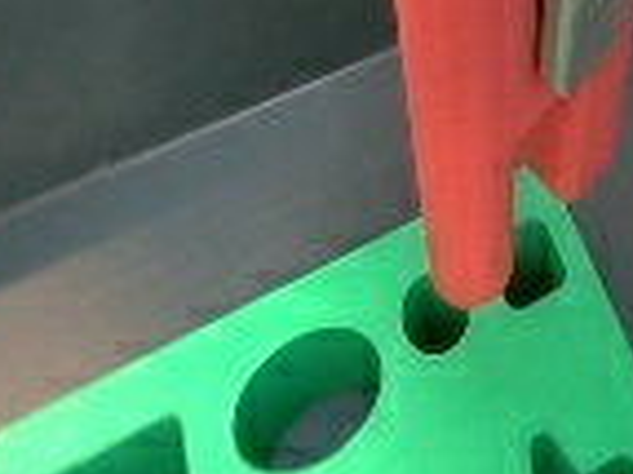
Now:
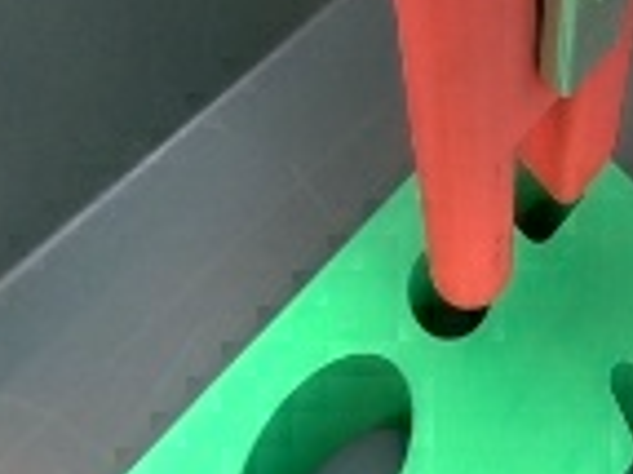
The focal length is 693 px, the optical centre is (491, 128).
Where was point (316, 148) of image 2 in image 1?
[388, 147]
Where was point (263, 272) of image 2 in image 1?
[322, 229]
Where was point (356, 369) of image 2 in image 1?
[350, 341]
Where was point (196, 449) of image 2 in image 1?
[227, 344]
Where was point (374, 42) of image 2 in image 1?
hidden
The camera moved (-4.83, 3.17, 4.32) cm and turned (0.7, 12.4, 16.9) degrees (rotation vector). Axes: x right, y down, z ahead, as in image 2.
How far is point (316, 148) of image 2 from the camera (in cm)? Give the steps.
Same point in image 1: (388, 147)
Lens distortion: small
Corrected for the turn = (388, 147) rotated by (-0.7, -12.4, -16.9) degrees = (241, 210)
Disparity in x = 241 − 316 = -75 px
Pixels from centre = 241 − 491 = -250 px
Depth = (focal length × move right − pixels from centre × move ahead) ÷ disparity = (693 × (-4.83) − (-250) × 4.32) ÷ (-75) = (-3347.19 − (-1080)) ÷ (-75) = -2267.19 ÷ (-75) = 30.2 cm
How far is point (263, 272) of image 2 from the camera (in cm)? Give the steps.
Same point in image 1: (322, 229)
Lens distortion: small, but non-square pixels can throw off triangulation
Depth by eye ≈ 27.2 cm
